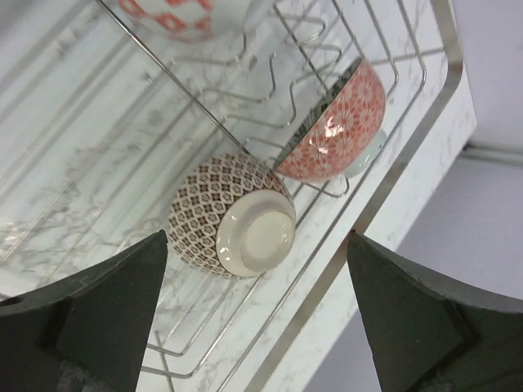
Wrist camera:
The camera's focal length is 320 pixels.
Query: Would you say the red-patterned bowl @ (339, 126) is left or right of the gripper? Tell me briefly.
Result: Right, judging by the image.
Query: With 66 mm more along my pointing direction, would I still be short of the red-patterned bowl @ (339, 126)? Answer yes or no.
Result: yes
